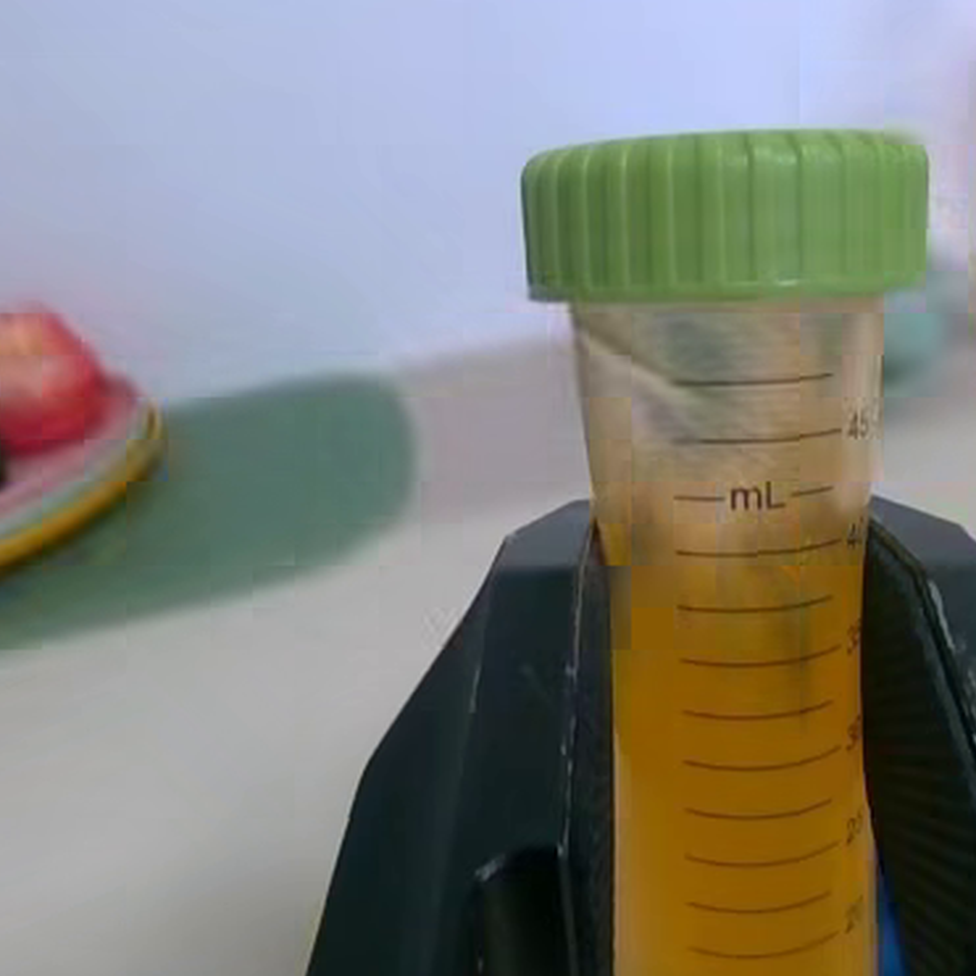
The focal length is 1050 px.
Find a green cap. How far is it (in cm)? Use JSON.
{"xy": [698, 217], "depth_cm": 7.8}
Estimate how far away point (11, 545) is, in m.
0.451
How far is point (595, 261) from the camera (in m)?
0.083
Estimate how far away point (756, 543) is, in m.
0.087
